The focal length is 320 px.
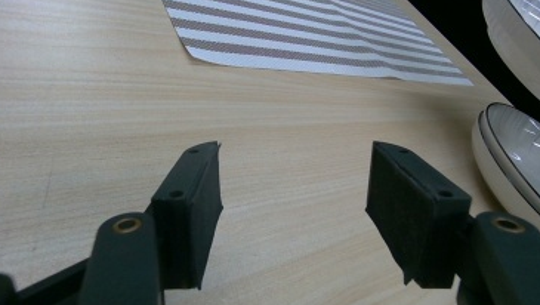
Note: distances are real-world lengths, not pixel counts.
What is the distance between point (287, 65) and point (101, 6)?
13.7 centimetres

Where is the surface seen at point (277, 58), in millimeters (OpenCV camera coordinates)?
(6, -77, 261)

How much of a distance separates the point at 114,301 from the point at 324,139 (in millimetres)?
190

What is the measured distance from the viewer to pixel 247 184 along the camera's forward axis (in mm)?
172

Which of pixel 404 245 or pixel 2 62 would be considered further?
pixel 2 62

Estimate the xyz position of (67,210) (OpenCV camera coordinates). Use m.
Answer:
(-0.078, 0.022, 0.124)

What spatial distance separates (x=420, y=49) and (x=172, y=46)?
1.246ft

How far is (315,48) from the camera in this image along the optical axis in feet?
0.995

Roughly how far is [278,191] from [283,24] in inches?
7.43

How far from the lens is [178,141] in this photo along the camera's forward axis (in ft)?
0.548

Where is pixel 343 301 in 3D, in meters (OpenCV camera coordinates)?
(0.036, 0.072, 0.156)

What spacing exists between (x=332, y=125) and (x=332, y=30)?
0.514ft

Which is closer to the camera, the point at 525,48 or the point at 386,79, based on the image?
the point at 525,48

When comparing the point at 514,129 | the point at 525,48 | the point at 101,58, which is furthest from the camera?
the point at 514,129

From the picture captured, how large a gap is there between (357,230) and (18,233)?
0.523 feet

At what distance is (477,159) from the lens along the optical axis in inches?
11.23

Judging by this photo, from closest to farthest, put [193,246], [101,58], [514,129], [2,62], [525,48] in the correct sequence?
1. [193,246]
2. [2,62]
3. [101,58]
4. [525,48]
5. [514,129]

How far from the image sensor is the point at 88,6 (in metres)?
0.195

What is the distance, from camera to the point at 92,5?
7.79 inches

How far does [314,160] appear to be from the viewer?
0.681 ft

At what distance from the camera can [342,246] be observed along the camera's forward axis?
17.6cm

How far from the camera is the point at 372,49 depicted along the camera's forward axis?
1.208 ft
